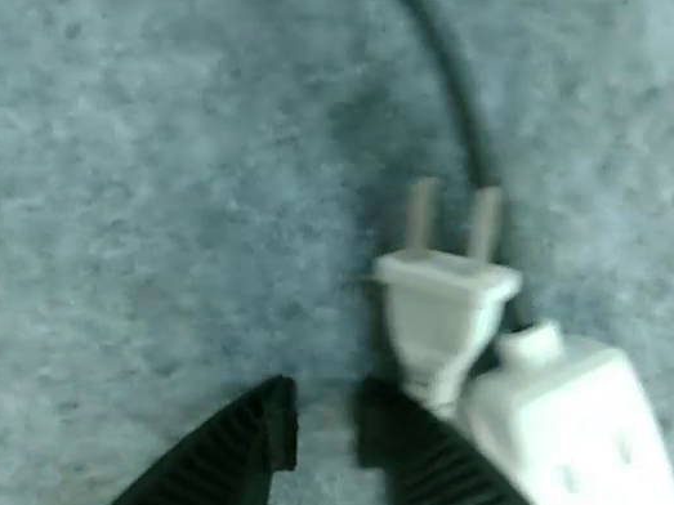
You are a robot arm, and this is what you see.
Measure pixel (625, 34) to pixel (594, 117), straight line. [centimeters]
1.3 cm

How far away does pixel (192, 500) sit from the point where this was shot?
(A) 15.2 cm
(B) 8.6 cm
B

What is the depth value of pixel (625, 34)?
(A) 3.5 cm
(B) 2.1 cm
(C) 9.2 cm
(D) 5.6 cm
C

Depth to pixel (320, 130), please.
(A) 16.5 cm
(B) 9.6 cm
B

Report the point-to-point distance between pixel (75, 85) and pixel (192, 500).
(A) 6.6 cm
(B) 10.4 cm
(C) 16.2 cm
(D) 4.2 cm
A

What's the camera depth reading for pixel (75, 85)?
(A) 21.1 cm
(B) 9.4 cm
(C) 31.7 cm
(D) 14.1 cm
B

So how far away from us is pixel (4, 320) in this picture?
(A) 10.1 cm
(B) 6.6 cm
A

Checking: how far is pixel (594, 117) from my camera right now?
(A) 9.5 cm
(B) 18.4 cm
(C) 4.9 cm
A

